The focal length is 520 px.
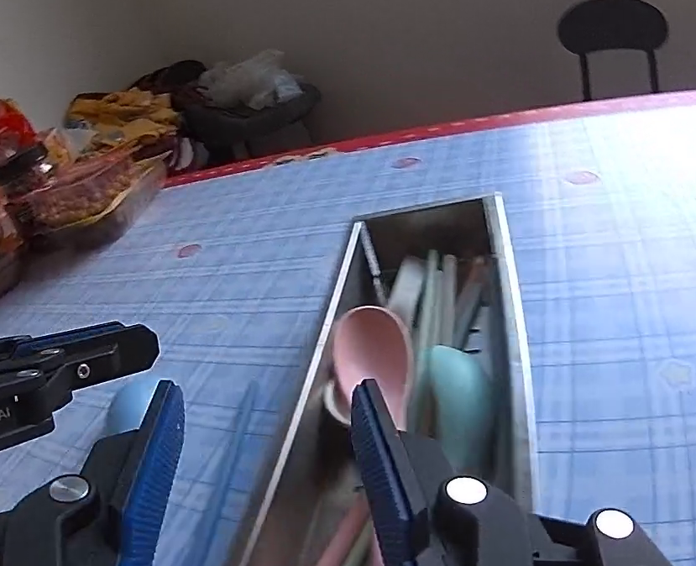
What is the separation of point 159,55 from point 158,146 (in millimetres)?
579

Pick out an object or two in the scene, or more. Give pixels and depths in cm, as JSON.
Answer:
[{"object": "pink spoon", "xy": [373, 353], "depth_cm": 24.5}, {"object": "metal tray", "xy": [515, 306], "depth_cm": 21.5}]

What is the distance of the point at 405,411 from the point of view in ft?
0.709

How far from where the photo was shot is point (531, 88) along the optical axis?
1133 millimetres

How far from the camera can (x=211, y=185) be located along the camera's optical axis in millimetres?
625

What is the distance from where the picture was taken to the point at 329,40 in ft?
3.959

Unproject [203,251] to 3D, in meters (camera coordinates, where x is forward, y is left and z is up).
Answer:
(0.463, 0.133, 0.029)

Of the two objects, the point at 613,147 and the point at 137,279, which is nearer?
the point at 613,147

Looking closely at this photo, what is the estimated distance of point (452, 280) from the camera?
0.946 ft

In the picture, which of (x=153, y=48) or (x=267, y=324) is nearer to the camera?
(x=267, y=324)

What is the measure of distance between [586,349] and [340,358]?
0.399ft

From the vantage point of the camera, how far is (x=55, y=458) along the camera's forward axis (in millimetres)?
267

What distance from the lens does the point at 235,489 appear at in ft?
0.734

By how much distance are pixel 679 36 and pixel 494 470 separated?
124.6 cm

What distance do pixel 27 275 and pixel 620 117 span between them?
71.0 cm

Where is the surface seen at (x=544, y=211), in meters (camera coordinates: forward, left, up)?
(0.349, -0.142, 0.049)

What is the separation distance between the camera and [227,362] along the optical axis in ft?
1.019

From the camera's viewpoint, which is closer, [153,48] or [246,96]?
[246,96]
